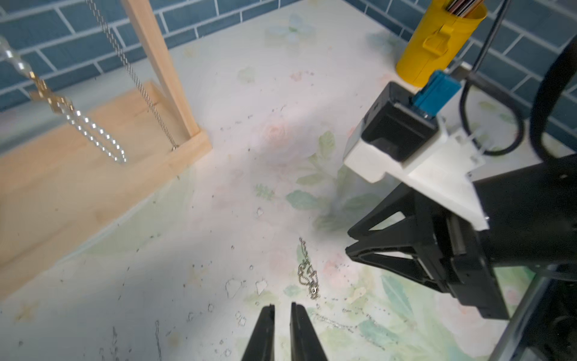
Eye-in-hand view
Measured along the approach axis, the fingertips are short of the jewelry display stand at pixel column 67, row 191 by 194 mm.
The TCP must translate sideways to align with the jewelry display stand, by 303 mm to the left.
